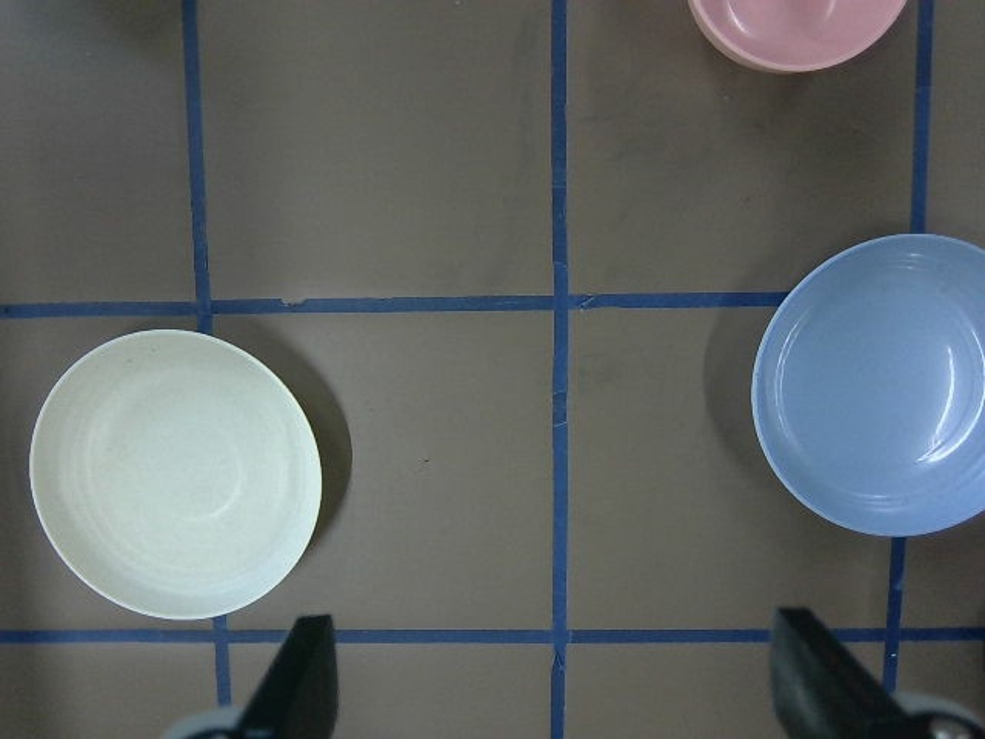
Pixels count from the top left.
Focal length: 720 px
Q: Compute the displacement from the fingertips to the pink plate at (764, 34) in the end-effector frame. Report lengths in millimeters.
A: right: 158, up: 237, forward: 324
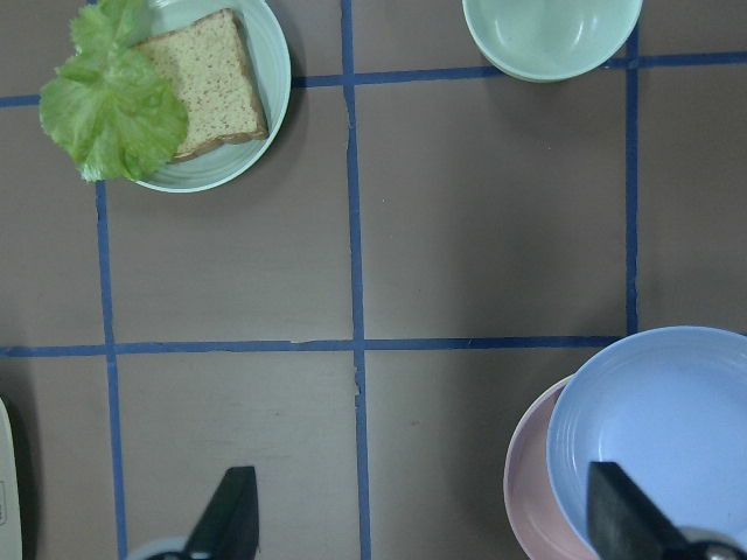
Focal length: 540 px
Q: Compute the displacement from the fingertips to the pink plate at (543, 531) in the end-effector frame. Report lengths in millimeters.
A: right: 133, down: 199, forward: 300
